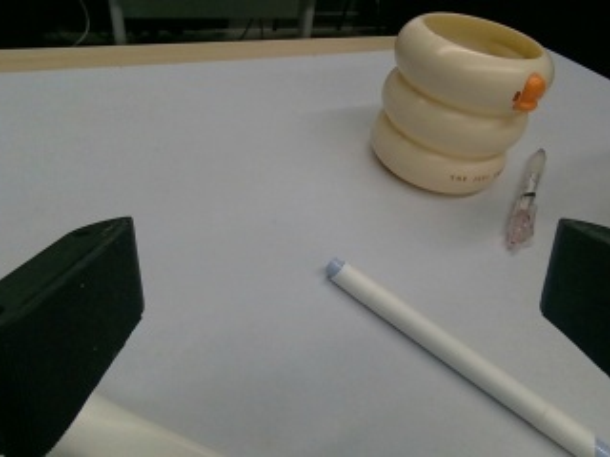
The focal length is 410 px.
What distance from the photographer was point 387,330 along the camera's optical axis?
203 mm

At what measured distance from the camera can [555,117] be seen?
433 mm

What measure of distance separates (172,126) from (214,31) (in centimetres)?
175.5

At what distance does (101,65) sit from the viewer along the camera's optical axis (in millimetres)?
396

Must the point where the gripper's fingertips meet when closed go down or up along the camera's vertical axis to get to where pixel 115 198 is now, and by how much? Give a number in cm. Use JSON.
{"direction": "up", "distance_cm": 2.3}

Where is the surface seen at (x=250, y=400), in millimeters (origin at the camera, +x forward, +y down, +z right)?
(167, 70, -22)

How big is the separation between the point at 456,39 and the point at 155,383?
0.295 meters

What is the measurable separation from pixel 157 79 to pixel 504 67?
27.2 cm

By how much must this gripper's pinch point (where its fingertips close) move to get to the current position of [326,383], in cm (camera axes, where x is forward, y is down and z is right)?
(6.5, 6.1, -0.3)

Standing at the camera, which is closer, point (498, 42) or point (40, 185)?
point (40, 185)

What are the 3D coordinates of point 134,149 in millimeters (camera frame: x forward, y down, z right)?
(277, -53, -114)

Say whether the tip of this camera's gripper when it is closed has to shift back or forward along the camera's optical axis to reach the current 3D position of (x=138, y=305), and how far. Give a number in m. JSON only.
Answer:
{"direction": "back", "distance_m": 0.023}

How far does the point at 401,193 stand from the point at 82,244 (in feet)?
0.786

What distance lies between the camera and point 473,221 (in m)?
0.278

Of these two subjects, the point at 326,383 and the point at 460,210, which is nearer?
the point at 326,383

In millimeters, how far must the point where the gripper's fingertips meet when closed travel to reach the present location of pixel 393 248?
140

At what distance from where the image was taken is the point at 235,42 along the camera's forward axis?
19.30 inches

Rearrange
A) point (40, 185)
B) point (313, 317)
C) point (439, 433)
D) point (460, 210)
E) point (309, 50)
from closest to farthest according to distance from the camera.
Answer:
1. point (439, 433)
2. point (313, 317)
3. point (40, 185)
4. point (460, 210)
5. point (309, 50)

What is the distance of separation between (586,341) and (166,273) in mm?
178

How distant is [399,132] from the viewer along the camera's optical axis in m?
0.286

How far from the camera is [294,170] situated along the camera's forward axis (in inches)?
11.36

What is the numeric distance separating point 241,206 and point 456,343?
0.142m

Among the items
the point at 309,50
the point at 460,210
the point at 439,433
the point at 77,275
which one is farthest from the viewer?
the point at 309,50

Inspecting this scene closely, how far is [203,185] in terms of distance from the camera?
26.1 cm

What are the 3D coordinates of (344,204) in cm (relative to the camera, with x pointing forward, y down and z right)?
(26.9, -1.5, 2.6)

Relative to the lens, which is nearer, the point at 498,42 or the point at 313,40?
the point at 498,42

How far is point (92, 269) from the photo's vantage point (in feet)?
0.240
